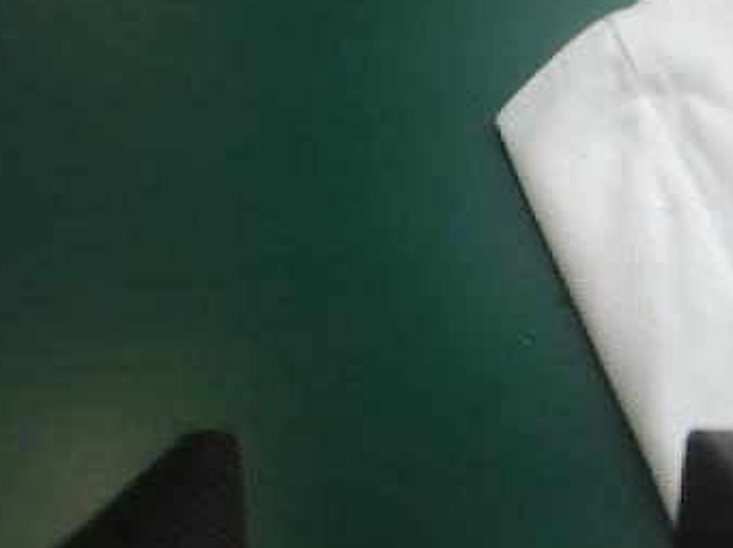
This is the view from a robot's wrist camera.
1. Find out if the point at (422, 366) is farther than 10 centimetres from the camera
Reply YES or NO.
YES.
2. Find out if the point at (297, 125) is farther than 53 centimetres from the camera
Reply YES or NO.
NO.
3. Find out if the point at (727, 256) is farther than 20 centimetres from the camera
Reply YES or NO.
YES.
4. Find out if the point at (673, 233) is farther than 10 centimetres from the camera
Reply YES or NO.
YES.
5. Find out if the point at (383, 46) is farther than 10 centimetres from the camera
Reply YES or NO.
YES.
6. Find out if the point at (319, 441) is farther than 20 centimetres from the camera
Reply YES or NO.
YES.
